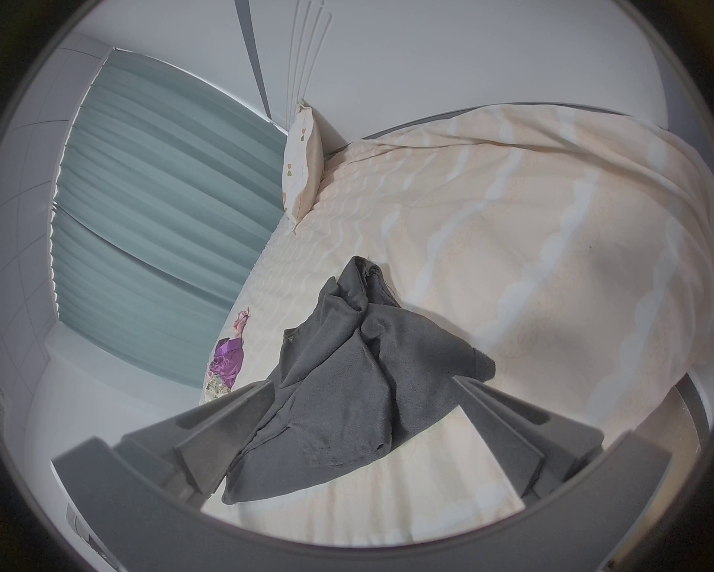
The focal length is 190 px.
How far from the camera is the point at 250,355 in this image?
488 millimetres

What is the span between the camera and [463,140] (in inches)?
7.72

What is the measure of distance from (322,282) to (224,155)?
1595mm

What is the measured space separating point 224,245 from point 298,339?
5.370 ft

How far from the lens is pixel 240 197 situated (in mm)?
1333

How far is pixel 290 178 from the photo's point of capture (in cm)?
59.8

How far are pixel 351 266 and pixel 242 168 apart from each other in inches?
63.29

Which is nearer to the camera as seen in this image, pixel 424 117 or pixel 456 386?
pixel 456 386

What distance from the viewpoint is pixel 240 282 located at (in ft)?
5.422

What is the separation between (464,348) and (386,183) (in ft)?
1.021

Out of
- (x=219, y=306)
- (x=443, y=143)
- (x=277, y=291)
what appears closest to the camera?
(x=443, y=143)

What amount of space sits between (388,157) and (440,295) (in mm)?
376

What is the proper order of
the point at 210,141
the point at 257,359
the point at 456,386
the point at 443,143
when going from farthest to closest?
the point at 210,141
the point at 257,359
the point at 443,143
the point at 456,386

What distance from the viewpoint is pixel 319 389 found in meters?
0.188

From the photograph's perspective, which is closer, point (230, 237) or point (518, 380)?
point (518, 380)

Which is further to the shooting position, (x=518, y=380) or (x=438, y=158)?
(x=438, y=158)

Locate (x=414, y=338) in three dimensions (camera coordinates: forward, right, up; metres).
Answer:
(0.136, 0.044, -0.038)

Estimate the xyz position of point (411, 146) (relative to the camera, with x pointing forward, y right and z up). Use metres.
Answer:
(0.294, 0.101, 0.252)

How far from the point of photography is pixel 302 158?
1.772 ft

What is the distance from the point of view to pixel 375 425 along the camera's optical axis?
0.118 meters

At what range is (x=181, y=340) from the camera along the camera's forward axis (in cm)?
163.4

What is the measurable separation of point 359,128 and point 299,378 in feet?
1.922

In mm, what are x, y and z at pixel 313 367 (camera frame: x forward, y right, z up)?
(209, -48, -94)
